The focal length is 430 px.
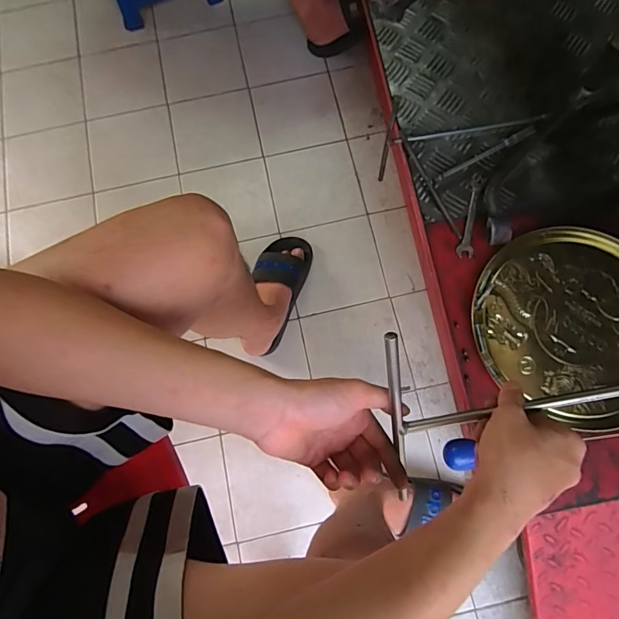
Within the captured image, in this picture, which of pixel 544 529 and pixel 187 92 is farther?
pixel 187 92

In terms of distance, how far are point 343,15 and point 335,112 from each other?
20.2 centimetres

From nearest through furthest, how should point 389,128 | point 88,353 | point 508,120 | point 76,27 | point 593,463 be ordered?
1. point 88,353
2. point 593,463
3. point 389,128
4. point 508,120
5. point 76,27

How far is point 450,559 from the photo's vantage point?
0.259 metres

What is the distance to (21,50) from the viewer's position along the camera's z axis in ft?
3.947

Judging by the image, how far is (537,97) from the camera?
0.665m

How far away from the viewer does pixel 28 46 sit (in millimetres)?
1199

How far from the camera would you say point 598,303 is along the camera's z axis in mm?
551

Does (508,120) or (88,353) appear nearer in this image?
(88,353)

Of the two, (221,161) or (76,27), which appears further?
(76,27)

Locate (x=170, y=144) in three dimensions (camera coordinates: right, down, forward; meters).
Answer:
(-0.325, -0.388, 1.056)

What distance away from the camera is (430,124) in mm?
650

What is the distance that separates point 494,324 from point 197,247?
0.381 meters

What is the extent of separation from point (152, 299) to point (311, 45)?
0.959 m

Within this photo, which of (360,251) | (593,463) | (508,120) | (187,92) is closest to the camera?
(593,463)

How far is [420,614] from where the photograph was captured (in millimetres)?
250

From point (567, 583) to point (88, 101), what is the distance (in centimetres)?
141.6

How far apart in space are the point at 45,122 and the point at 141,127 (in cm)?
24.0

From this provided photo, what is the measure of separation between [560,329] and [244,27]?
1.098 m

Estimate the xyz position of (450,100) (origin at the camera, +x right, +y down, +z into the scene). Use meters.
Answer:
(0.216, -0.318, 0.662)

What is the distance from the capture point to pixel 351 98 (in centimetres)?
106.5

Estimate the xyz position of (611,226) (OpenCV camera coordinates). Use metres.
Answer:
(0.428, -0.117, 0.596)

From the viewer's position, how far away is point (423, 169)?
2.017ft
